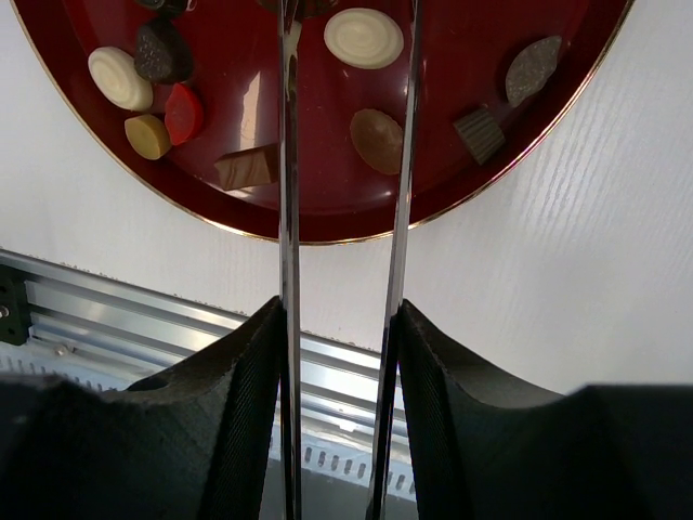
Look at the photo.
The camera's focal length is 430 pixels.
Who's farther from the camera here, pixel column 521, row 120 or pixel column 499, row 301?
=> pixel column 499, row 301
What's nearer the camera in this picture, pixel column 225, row 223 or pixel column 425, row 406?
=> pixel column 425, row 406
Of pixel column 38, row 218 and pixel column 363, row 50, which one is farther from the camera?
=> pixel column 38, row 218
Please tell me the depth of pixel column 116, row 114 as seen from the camera. I need it in cm.
=> roughly 25.0 centimeters
Pixel column 499, row 301 from pixel column 425, row 406, distance (cm)?
=> roughly 18.6 centimeters
